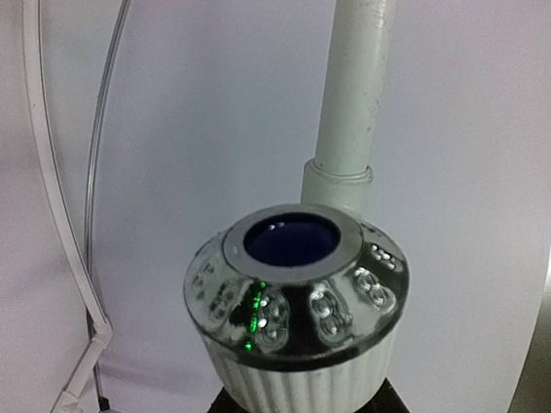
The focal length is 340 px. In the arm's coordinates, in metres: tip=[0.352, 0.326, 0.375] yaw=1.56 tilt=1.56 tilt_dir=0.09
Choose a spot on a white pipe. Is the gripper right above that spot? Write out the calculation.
White pipe: pixel (338, 175)
Where the gripper would land: left of the image
Offset right in the image ≈ 0.040 m
Offset up in the image ≈ -0.064 m
Image right, in the arm's axes = (cos(yaw), sin(yaw)) = (cos(1.56), sin(1.56)) = (0.011, 1.000)
Image up, in the arm's axes = (-sin(yaw), cos(yaw)) = (-1.000, 0.011)
Move = offset right × image right + offset up × image up = 0.040 × (0.011, 1.000) + (-0.064) × (-1.000, 0.011) = (0.064, 0.039) m
Goal = tip + move = (0.352, 0.326) + (0.064, 0.039) = (0.416, 0.365) m
Length of the move = √(0.064² + 0.039²) = 0.075 m
Lined up (within 0.02 m)? 0.075 ≥ 0.02, so no
